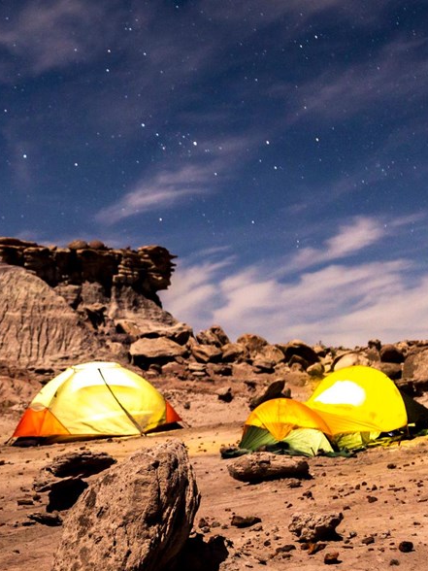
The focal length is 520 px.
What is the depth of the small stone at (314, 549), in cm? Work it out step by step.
Endpoints: (304, 548), (325, 546)
Real size: about 25.0 cm
Size in the image = sqrt((325 - 304)^2 + (548 - 546)^2) = 21 px
Distance from the camera = focal length * real size / size in the image = 520 * 25.0 / 21 = 619.0 cm
